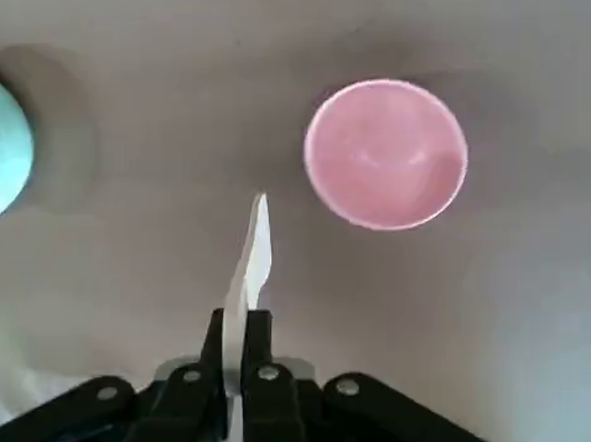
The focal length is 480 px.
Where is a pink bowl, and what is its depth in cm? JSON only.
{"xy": [384, 150], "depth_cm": 40.6}
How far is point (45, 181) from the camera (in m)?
0.58
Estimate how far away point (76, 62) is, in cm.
50.3
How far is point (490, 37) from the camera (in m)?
0.36
